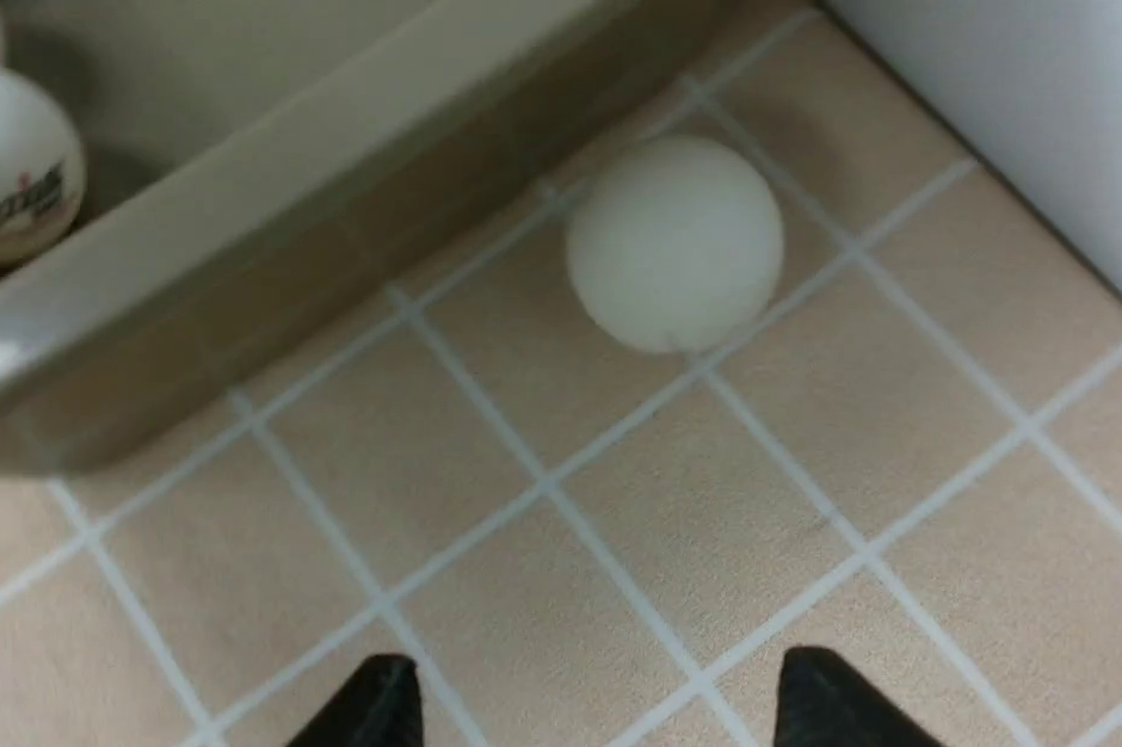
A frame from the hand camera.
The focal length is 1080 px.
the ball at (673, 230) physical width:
4.0 cm.
